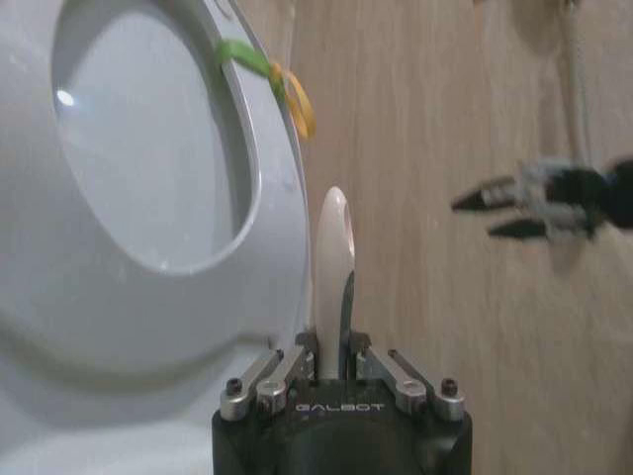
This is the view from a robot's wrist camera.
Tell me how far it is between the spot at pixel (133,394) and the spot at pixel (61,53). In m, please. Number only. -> 0.25
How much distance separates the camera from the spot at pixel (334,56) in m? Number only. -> 0.91
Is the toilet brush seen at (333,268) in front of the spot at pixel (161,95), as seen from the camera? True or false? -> true
